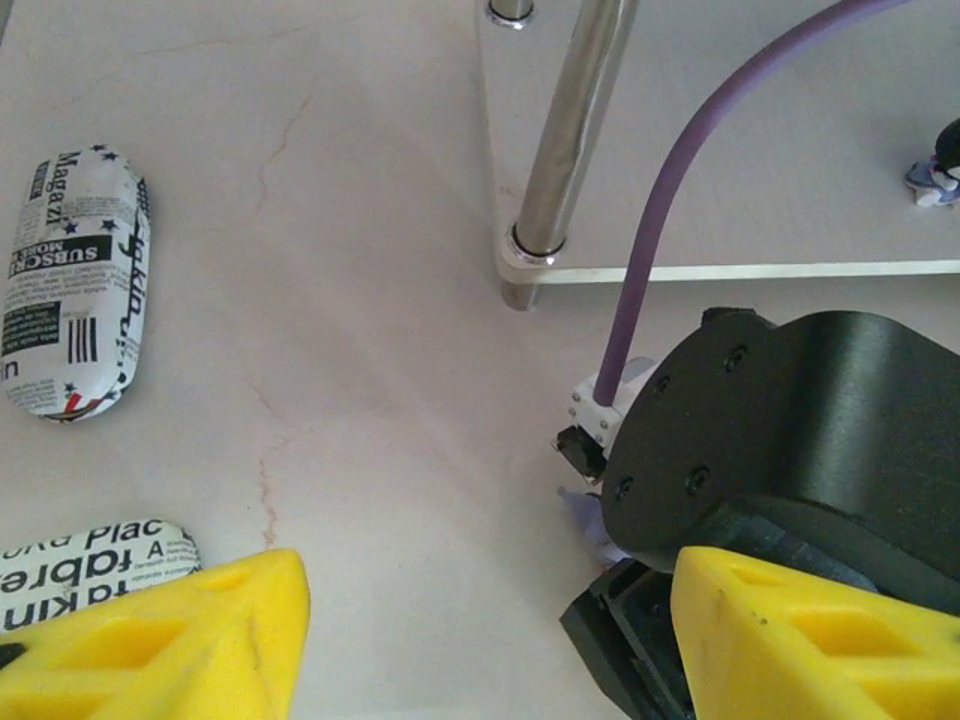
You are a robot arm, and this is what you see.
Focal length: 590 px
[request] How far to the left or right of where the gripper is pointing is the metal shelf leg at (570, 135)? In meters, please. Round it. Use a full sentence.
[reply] To be in line with the metal shelf leg at (570, 135), the fingertips should slide 0.03 m to the right.
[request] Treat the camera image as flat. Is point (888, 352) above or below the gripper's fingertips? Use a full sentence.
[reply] In the camera image, point (888, 352) is above the gripper's fingertips.
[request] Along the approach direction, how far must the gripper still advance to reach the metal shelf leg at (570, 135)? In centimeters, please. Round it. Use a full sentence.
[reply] Depth-wise, along the approach, the metal shelf leg at (570, 135) lies in front of the fingers by 17 cm.
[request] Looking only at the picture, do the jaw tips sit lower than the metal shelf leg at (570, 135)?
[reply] Yes.
